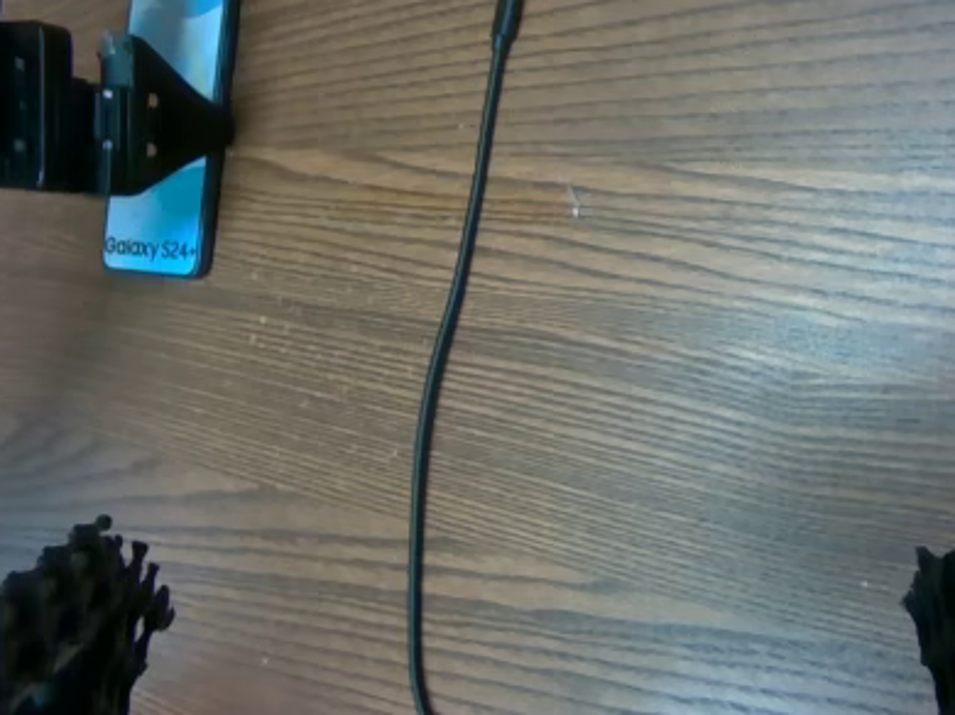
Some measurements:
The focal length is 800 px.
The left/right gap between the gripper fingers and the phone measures 20.3 centimeters to the left.
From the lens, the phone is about 40.9 centimeters away.
